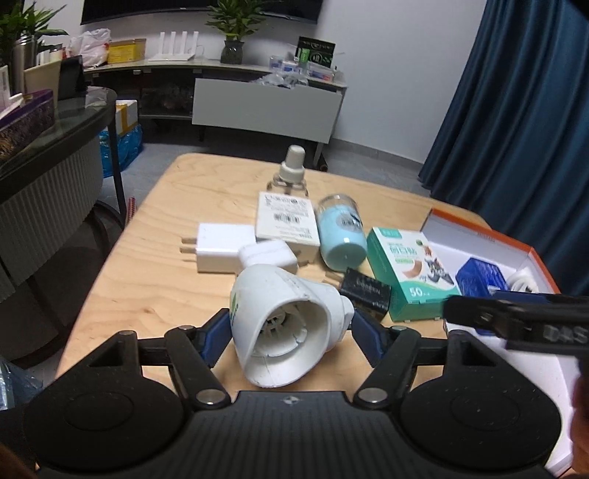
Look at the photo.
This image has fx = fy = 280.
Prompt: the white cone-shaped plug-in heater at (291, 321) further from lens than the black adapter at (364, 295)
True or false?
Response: False

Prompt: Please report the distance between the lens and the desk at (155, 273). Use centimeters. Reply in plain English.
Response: The desk at (155, 273) sits 21.2 cm from the camera.

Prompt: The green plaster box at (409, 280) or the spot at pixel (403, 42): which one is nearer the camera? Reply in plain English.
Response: Of the green plaster box at (409, 280) and the spot at pixel (403, 42), the shallower in depth is the green plaster box at (409, 280).

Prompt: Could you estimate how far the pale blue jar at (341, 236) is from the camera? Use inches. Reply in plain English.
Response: From the viewpoint of this photo, the pale blue jar at (341, 236) is 9.3 in away.

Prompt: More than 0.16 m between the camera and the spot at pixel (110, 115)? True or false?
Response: True

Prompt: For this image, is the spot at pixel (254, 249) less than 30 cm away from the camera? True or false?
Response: True

